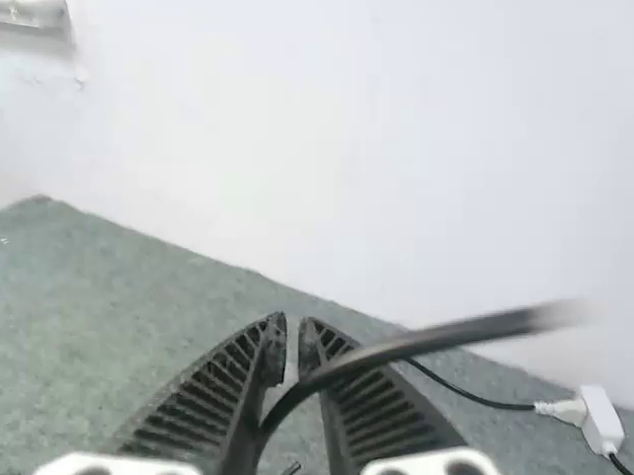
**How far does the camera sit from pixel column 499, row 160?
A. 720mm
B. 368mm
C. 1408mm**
B. 368mm

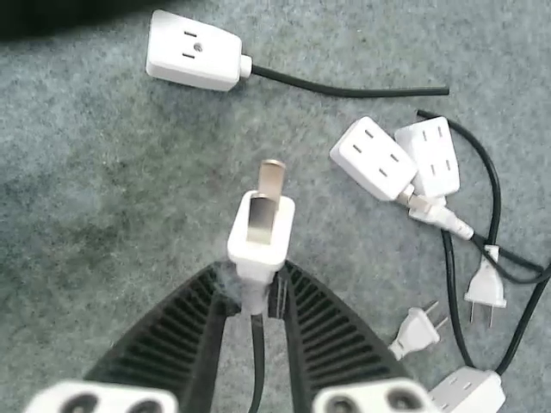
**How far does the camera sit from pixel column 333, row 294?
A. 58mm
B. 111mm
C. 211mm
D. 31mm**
B. 111mm

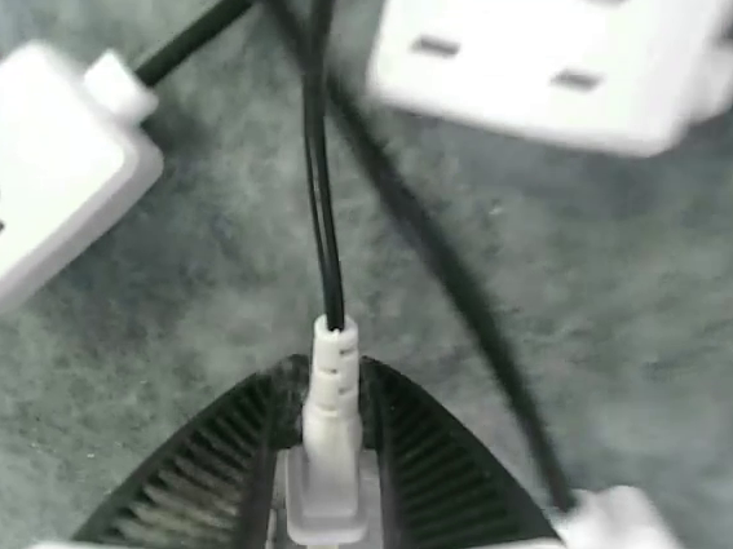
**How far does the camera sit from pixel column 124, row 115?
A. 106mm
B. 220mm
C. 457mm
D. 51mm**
A. 106mm

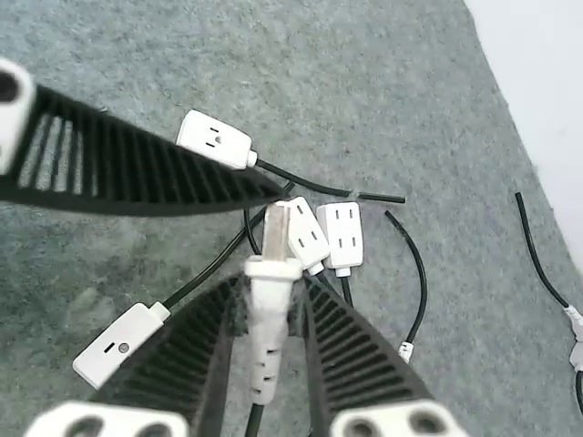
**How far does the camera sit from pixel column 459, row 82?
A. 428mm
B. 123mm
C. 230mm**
A. 428mm

